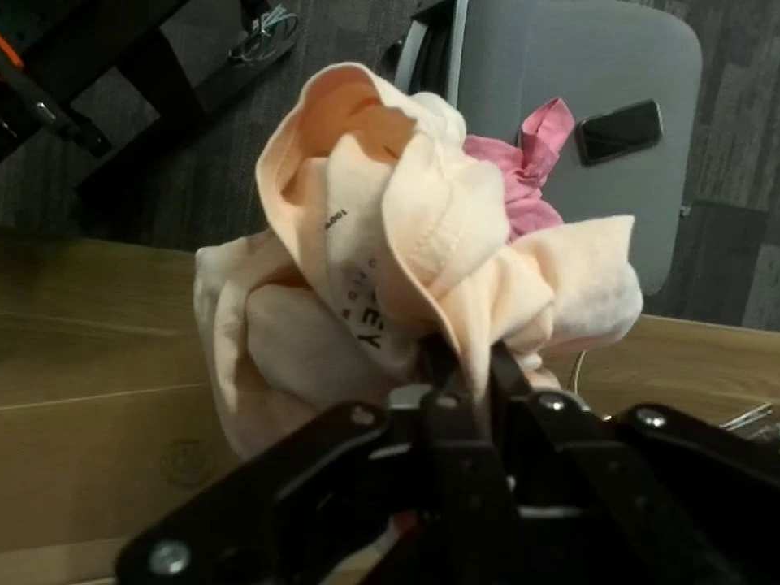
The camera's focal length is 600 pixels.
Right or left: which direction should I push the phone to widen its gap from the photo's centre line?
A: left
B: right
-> B
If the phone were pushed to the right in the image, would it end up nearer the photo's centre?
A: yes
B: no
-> B
